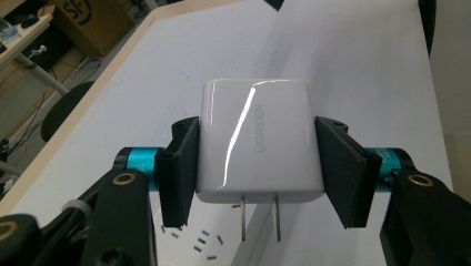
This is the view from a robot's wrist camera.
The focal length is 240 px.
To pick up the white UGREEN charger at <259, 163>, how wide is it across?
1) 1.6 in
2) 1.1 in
1
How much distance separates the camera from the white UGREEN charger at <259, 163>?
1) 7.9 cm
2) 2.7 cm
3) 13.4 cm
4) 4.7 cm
1
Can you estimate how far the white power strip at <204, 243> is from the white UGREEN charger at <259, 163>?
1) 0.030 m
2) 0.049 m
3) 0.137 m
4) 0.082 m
3
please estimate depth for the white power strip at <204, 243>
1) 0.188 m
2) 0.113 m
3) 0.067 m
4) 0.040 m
1
